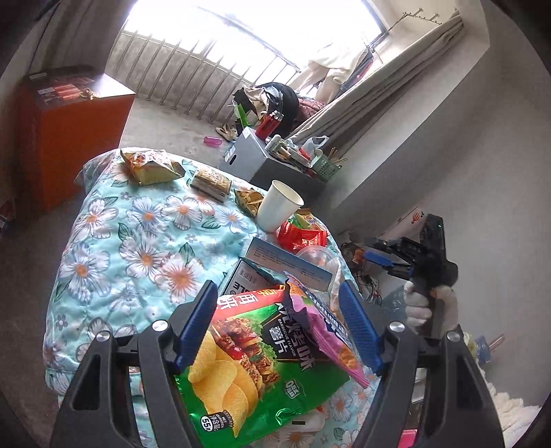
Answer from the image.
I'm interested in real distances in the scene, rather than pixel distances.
the spot at pixel (331, 334) distance from the spot at pixel (354, 155) = 1.46 metres
nearest to cam (the spot at pixel (222, 267)|the spot at pixel (403, 212)) = The spot at pixel (222, 267)
depth of the spot at pixel (190, 137) = 1.48 metres
the spot at pixel (331, 334) range from camera = 0.17 metres
nearer to lens (the spot at pixel (322, 130) / the spot at pixel (247, 151)) = The spot at pixel (247, 151)
estimated depth of the spot at pixel (354, 155) = 1.38 metres
